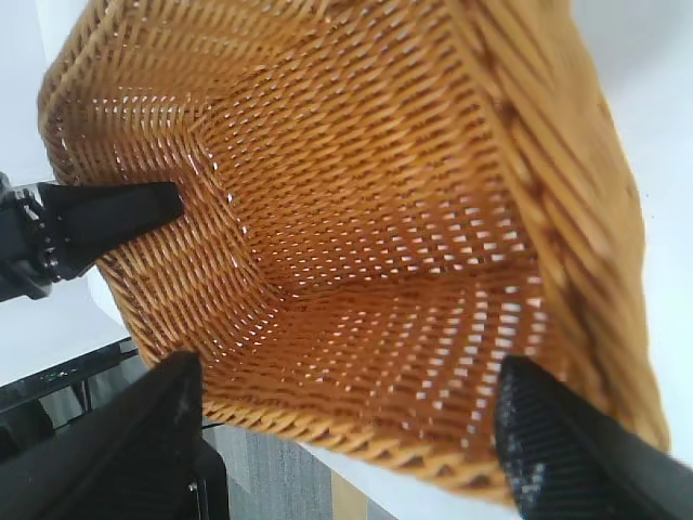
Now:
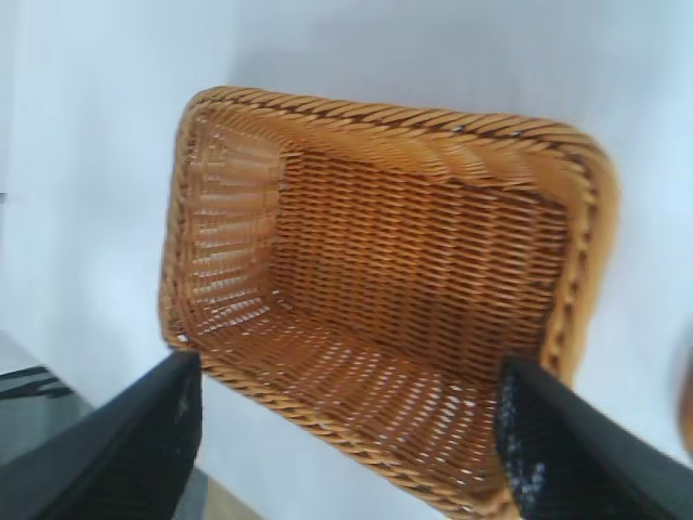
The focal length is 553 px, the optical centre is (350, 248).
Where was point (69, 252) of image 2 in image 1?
hidden
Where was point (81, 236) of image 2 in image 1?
hidden
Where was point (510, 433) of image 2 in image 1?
on the gripper
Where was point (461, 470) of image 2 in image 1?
hidden
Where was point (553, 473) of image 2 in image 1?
on the gripper
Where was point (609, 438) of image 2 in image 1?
on the gripper
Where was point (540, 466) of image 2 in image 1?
on the gripper
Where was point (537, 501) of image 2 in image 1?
on the gripper
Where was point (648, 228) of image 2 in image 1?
out of view
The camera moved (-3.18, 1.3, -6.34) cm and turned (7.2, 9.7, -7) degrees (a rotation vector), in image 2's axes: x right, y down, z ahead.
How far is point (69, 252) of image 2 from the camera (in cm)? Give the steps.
In image 1: hidden, so can't triangulate
Estimated depth: about 65.8 cm
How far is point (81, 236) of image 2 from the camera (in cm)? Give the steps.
In image 1: hidden, so can't triangulate
Estimated depth: about 63.7 cm
